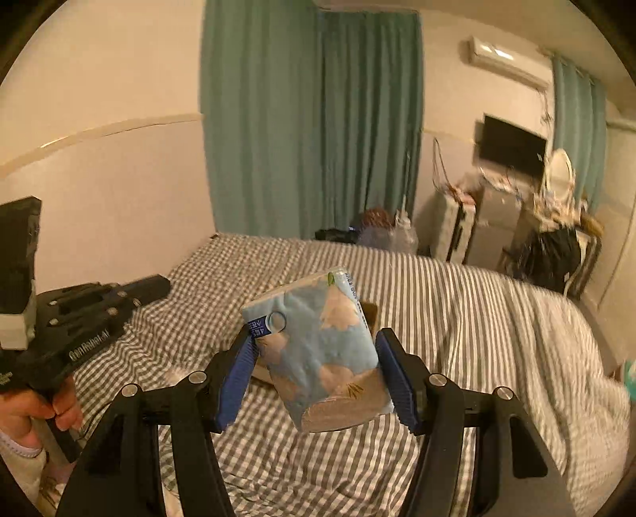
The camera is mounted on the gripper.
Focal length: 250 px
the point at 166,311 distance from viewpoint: 550 mm
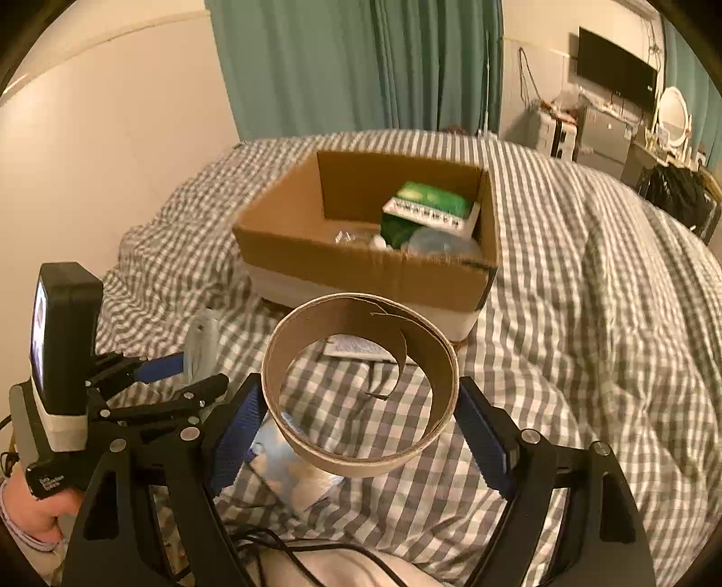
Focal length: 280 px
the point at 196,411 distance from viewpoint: 144 mm
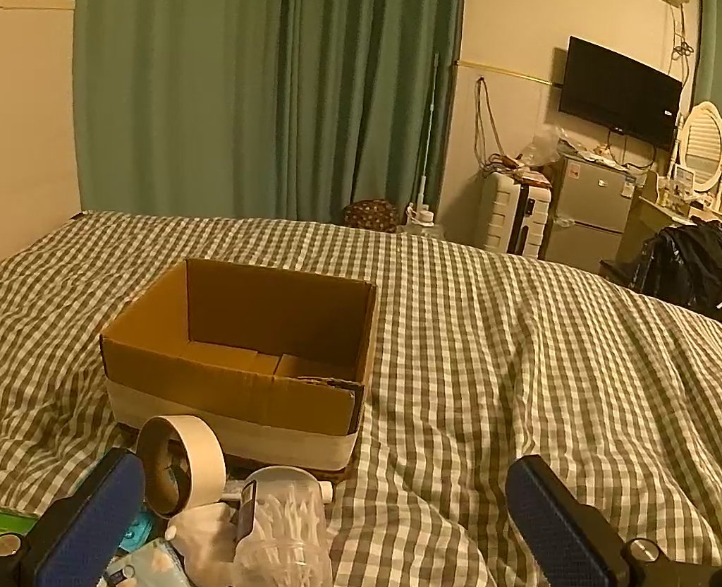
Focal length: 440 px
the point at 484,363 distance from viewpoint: 509 mm
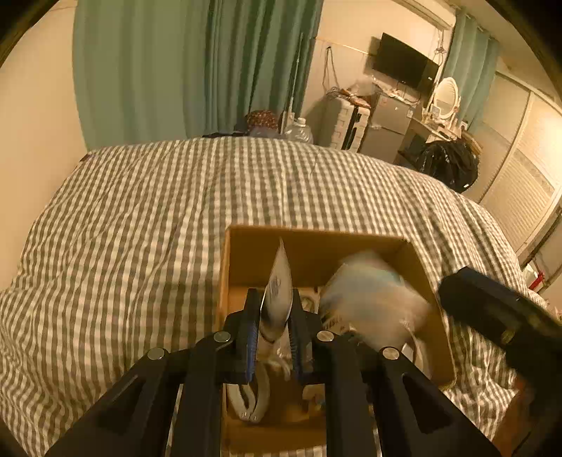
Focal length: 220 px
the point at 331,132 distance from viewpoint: 1618 mm
